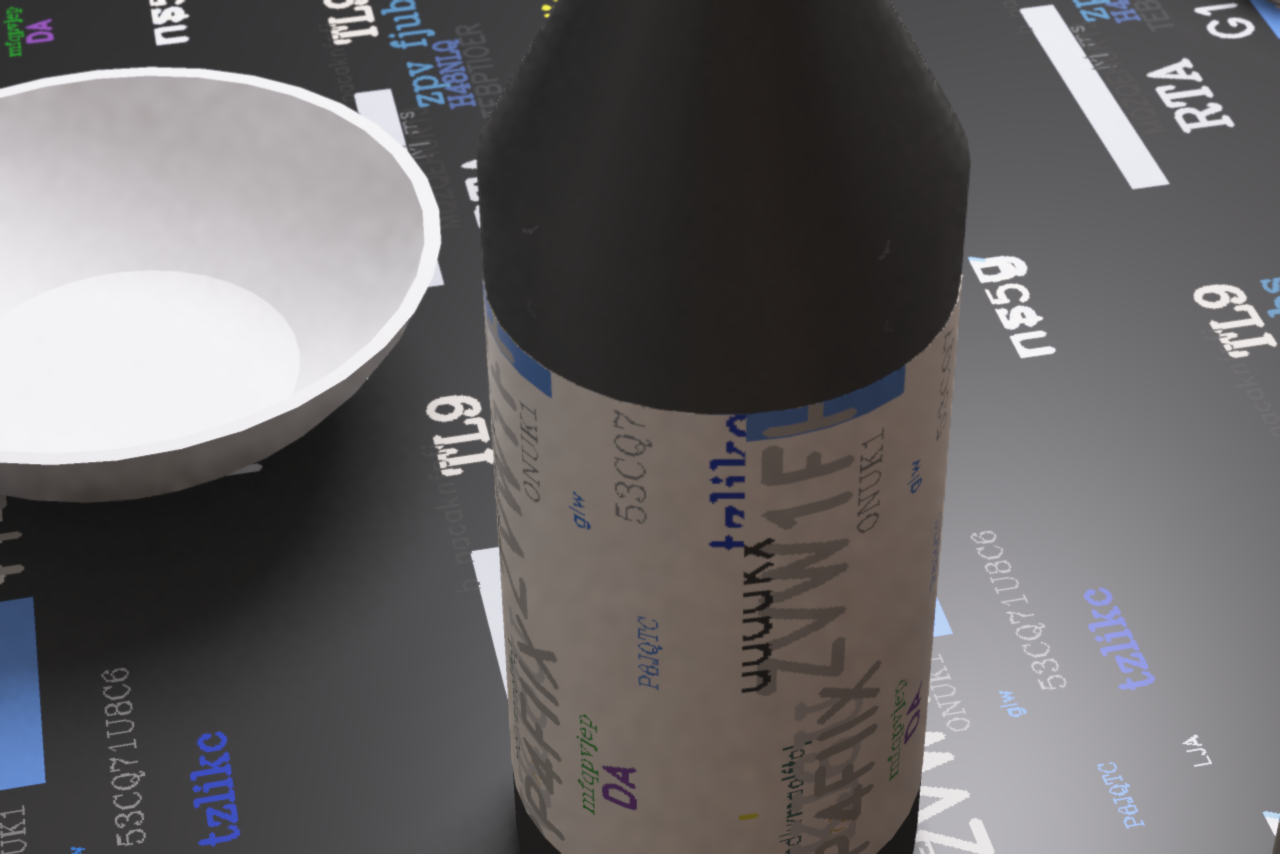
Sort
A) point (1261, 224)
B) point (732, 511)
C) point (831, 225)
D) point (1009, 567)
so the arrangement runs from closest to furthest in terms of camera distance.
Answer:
point (831, 225) < point (732, 511) < point (1009, 567) < point (1261, 224)

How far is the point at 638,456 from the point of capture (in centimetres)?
35.0

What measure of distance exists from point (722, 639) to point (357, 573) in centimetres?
13.1

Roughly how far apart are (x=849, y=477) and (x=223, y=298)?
0.218 meters

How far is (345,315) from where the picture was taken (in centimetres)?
52.4

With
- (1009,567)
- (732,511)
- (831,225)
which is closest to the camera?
(831,225)

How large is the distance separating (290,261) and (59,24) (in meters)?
0.126

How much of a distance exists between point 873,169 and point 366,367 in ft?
0.543

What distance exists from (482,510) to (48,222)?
119 millimetres

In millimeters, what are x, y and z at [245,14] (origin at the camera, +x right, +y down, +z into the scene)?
(-92, -96, 632)

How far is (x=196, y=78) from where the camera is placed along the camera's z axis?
54.8 cm

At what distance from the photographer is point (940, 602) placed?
0.476 metres

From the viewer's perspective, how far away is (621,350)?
1.117 ft

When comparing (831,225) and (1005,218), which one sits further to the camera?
(1005,218)

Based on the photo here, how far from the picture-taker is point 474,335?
1.761 ft

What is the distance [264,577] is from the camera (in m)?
0.483

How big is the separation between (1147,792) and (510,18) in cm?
26.9

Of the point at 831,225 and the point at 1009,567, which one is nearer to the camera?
the point at 831,225

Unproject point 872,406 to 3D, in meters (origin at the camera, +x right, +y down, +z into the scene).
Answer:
(0.030, -0.003, 0.350)

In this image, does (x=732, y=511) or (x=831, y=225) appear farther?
(x=732, y=511)

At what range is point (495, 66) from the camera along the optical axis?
613 millimetres

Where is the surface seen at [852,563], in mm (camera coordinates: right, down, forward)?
(29, 19, 366)

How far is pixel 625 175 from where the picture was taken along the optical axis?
1.087 ft
